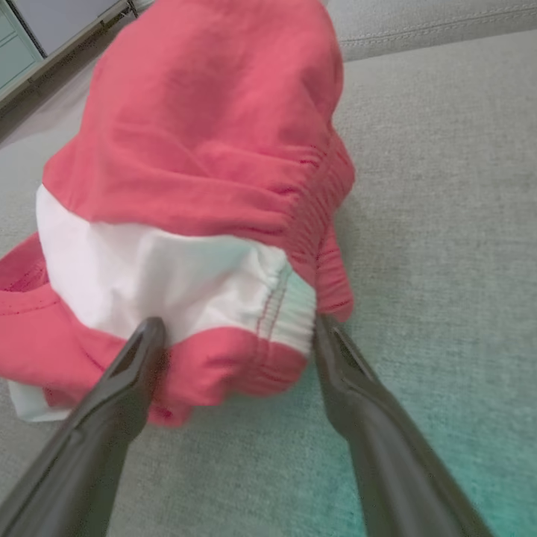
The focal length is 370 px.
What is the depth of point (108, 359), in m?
0.11
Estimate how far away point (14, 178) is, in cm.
34.4
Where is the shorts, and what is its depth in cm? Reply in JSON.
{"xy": [203, 112], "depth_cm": 11.0}
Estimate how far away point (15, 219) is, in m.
0.28
